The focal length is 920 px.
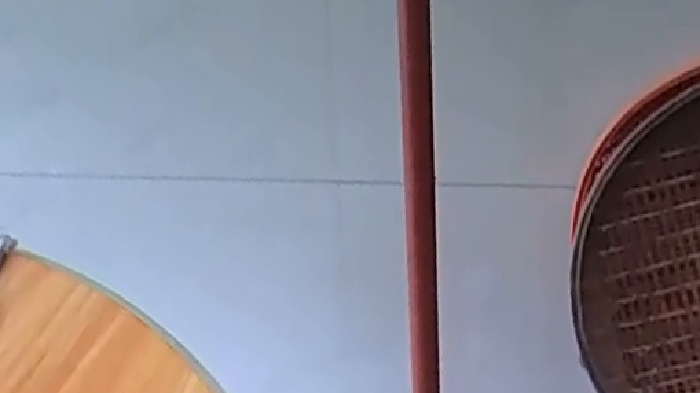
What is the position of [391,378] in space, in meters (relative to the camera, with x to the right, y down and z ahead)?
(0.069, 0.305, 1.542)

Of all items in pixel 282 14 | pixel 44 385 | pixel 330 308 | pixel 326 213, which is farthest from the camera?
pixel 330 308

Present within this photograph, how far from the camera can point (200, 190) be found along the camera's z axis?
1466 millimetres

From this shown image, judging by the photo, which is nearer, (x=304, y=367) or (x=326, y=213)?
(x=326, y=213)

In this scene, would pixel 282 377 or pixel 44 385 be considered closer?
pixel 44 385

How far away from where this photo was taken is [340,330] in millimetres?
1495

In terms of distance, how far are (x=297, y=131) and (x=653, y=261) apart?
1.604ft

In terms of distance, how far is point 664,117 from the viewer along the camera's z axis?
119.8 cm

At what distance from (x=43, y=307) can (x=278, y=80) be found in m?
0.655

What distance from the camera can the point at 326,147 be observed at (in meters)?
1.214

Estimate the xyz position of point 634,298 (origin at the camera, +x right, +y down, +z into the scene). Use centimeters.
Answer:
(35.4, 12.7, 114.3)

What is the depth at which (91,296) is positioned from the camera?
613 millimetres

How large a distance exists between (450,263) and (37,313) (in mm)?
935

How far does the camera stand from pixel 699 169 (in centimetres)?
116.6

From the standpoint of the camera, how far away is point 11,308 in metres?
0.611

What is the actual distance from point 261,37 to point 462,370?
755mm

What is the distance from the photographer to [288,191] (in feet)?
4.417

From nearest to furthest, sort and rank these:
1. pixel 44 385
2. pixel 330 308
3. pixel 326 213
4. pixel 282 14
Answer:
pixel 44 385 < pixel 282 14 < pixel 326 213 < pixel 330 308

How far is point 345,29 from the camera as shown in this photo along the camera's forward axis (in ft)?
3.331

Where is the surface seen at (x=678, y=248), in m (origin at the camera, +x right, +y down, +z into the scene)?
(0.411, 0.064, 1.148)

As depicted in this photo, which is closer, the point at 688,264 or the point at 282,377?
the point at 688,264

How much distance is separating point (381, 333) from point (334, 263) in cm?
16.1

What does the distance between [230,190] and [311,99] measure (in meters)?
0.308
